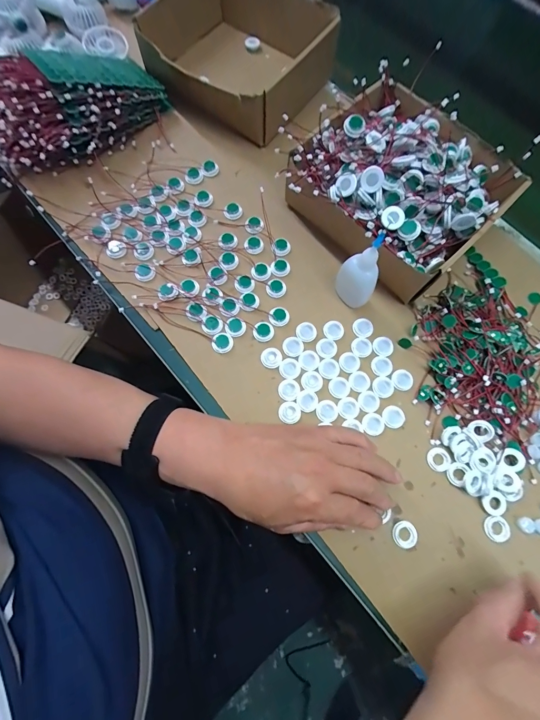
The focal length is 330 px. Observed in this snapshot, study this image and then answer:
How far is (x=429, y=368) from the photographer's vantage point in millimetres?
361

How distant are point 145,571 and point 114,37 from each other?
71.1 centimetres

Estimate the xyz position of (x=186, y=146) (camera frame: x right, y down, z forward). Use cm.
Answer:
(-11.2, -28.6, 43.6)

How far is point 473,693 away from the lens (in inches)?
8.29

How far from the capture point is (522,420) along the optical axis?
1.109ft

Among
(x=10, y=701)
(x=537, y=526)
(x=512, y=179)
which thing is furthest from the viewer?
(x=512, y=179)

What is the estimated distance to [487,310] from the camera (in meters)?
0.376

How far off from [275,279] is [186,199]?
157 mm

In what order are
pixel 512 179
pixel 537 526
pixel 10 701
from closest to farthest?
1. pixel 10 701
2. pixel 537 526
3. pixel 512 179

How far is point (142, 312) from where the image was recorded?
0.367m

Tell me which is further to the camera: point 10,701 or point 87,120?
point 87,120

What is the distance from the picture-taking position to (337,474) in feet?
0.899

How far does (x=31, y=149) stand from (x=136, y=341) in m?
0.496

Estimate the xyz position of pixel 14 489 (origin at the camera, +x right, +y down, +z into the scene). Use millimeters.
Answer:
(-213, 108, 272)

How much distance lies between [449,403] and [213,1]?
67.8cm

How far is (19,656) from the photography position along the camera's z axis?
0.217 m

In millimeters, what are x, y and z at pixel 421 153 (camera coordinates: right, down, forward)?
(158, -215, 340)

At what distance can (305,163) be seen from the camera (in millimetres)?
345

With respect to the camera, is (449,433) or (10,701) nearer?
(10,701)

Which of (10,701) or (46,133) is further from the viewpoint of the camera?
(46,133)

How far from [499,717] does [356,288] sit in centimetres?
33.4

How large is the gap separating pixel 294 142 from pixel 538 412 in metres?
0.389

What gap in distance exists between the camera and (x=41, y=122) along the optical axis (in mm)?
364
